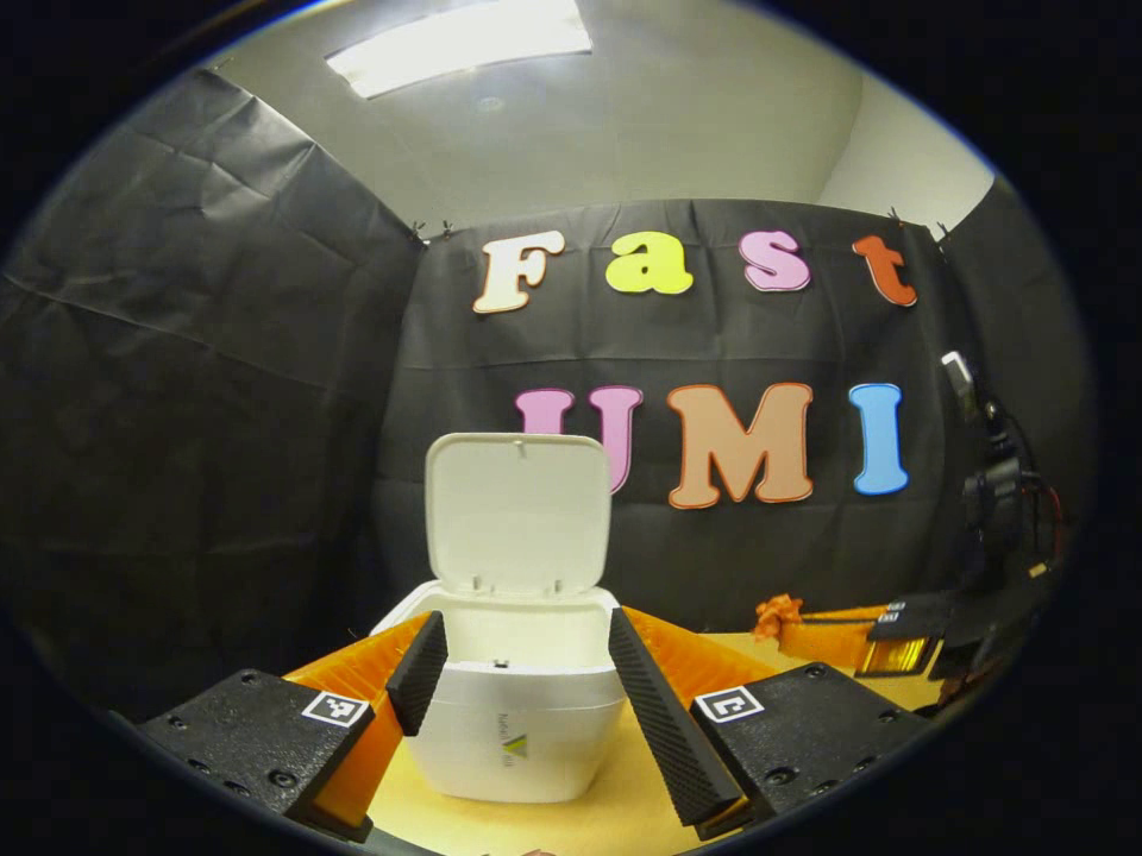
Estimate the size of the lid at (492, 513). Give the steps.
Real span ≈ 19.8 cm
Opposite edges: (426, 512), (610, 516)
Apparent span = √((610 - 426)² + (516 - 512)²) = 184 px
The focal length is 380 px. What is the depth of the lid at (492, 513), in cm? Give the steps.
Distance from the camera = focal length · real span / apparent span = 380 · 19.8 / 184 = 40.9 cm
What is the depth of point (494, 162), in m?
1.594
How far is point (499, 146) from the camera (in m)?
1.479
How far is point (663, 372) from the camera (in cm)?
83.4
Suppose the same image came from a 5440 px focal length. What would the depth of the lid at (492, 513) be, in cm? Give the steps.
Distance from the camera = focal length · real span / apparent span = 5440 · 19.8 / 184 = 585.4 cm
